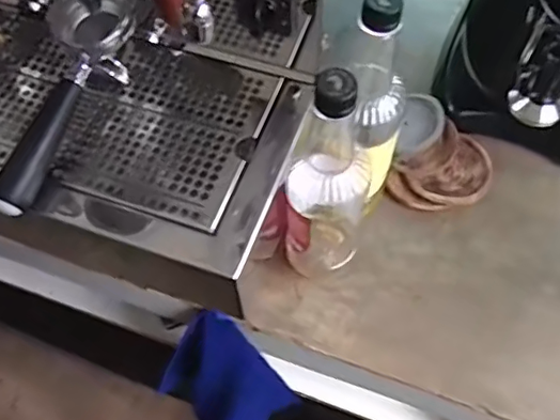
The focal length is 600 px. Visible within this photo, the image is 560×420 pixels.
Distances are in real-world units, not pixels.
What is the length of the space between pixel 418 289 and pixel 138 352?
1184 millimetres

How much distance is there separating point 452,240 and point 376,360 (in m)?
0.159

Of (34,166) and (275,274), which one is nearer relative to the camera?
(34,166)

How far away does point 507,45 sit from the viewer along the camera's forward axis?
630mm

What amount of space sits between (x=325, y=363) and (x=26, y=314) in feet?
3.557

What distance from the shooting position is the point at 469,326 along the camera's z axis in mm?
610

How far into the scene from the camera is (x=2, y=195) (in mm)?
478

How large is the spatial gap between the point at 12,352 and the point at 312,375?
93.9cm

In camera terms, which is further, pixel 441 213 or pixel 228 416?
pixel 228 416

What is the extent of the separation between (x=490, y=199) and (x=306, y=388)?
0.349m

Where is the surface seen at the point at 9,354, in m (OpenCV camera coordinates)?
(-0.653, 0.348, 1.435)

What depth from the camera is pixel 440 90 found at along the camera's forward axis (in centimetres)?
73.2

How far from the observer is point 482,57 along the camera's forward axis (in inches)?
26.26

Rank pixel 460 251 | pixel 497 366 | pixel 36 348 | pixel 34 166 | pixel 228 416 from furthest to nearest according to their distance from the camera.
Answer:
pixel 36 348 > pixel 228 416 > pixel 460 251 > pixel 497 366 > pixel 34 166

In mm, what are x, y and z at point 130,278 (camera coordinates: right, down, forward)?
(-157, 72, 629)

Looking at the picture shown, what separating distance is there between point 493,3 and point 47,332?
126.3 centimetres

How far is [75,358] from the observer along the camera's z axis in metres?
1.406

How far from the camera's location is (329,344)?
1.993ft

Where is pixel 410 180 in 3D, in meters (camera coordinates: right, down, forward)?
(0.148, -0.034, 0.677)

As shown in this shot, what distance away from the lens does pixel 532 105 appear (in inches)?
24.78

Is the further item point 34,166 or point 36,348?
point 36,348

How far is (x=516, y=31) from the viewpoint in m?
0.615

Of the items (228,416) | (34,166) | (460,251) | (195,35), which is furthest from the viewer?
(228,416)
